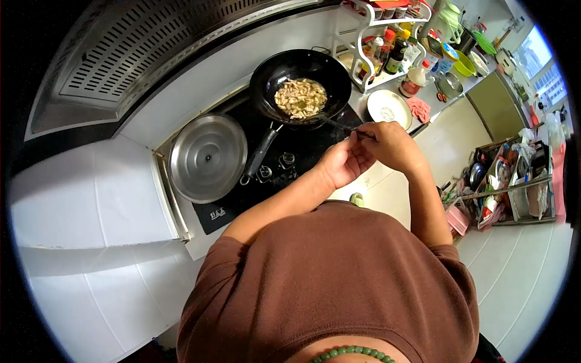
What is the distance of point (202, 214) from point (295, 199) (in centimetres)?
48.5

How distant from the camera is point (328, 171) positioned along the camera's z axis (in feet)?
1.069

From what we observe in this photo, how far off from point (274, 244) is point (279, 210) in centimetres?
9.1

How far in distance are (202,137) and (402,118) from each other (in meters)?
0.787

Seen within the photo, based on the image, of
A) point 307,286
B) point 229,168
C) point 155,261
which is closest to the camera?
point 307,286

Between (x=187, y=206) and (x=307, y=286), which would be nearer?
(x=307, y=286)

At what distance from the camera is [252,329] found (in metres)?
0.143

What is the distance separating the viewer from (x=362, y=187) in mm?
1438

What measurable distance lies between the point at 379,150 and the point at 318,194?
131 mm

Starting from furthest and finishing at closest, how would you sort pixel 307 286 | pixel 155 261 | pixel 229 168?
pixel 155 261 > pixel 229 168 > pixel 307 286

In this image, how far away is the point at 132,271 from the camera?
0.502 m

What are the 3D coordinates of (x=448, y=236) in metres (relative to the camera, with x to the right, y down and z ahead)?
(0.293, 0.106, 0.255)

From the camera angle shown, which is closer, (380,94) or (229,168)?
(229,168)

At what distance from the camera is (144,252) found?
61.0 centimetres

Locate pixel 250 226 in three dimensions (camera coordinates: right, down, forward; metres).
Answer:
(-0.083, 0.085, 0.333)

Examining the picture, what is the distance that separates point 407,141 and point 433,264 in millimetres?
184

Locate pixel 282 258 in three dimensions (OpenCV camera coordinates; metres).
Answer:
(-0.016, 0.100, 0.227)

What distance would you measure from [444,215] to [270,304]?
12.55 inches

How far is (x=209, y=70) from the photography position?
20.39 inches

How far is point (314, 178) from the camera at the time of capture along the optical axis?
1.081 ft

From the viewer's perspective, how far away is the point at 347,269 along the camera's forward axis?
0.199 meters

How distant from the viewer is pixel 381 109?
2.208 feet
